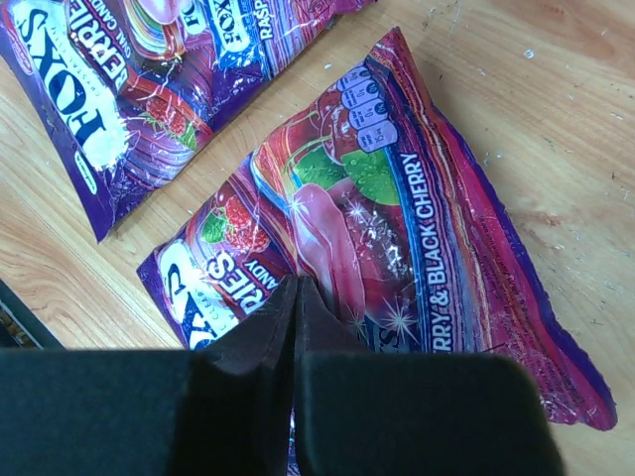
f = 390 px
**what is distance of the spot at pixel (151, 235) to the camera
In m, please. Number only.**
0.198

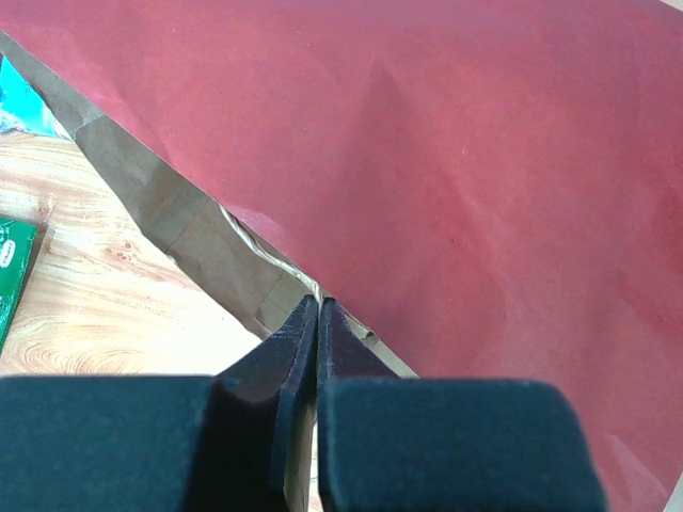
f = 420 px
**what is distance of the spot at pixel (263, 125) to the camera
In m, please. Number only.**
0.172

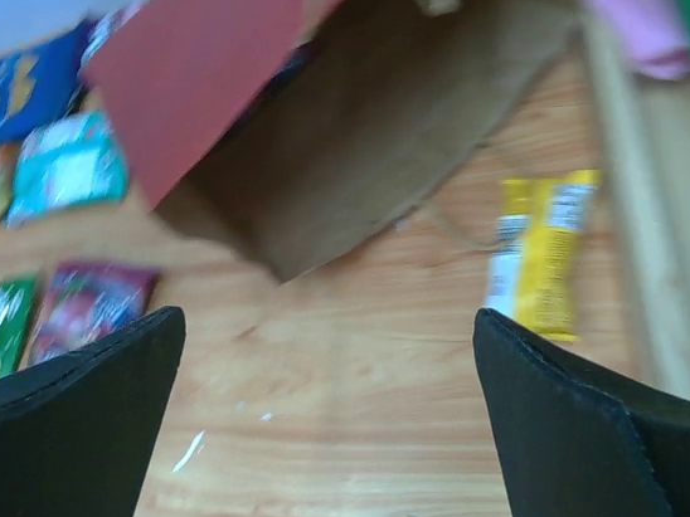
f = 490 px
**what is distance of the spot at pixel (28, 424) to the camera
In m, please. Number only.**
0.078

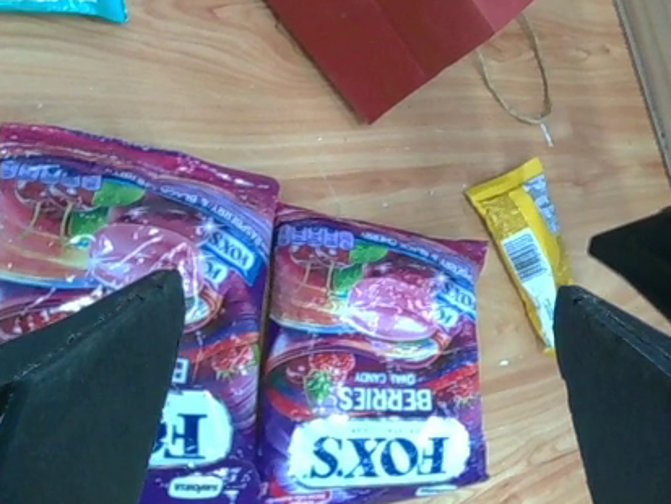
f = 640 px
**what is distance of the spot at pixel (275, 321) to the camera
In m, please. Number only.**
0.323

